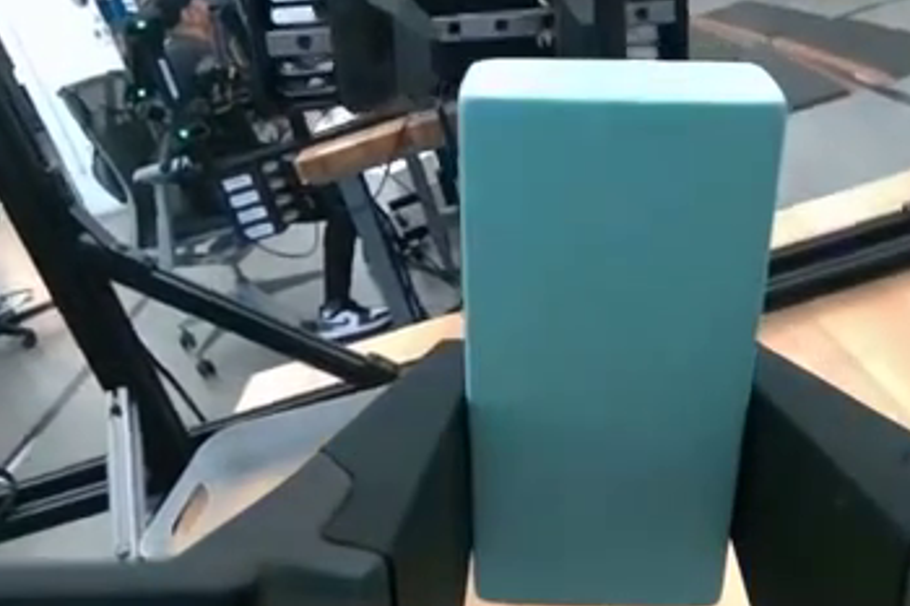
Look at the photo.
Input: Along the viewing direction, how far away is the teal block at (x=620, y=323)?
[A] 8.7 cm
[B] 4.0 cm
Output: A
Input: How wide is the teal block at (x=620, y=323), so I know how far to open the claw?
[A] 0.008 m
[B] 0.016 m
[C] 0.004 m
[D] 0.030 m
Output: D
